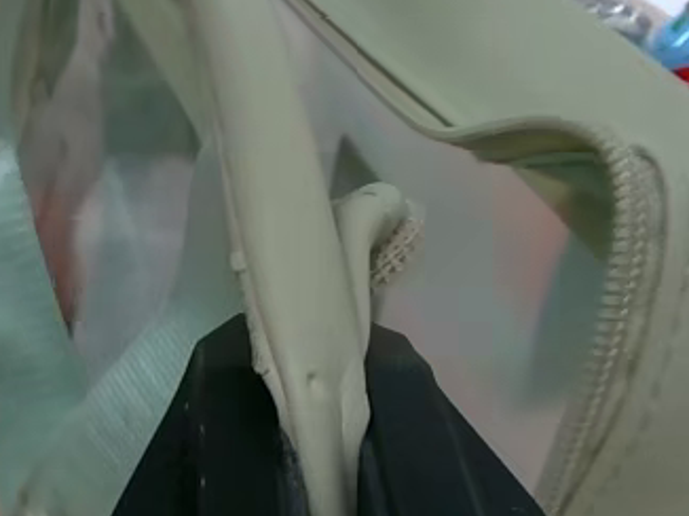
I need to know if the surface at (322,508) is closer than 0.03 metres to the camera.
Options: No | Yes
No
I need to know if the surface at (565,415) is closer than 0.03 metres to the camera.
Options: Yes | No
No
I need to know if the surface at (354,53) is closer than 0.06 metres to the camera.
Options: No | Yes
No
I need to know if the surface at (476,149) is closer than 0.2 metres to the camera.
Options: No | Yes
Yes
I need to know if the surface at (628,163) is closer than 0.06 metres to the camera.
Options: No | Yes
No
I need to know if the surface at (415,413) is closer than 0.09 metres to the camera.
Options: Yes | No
Yes
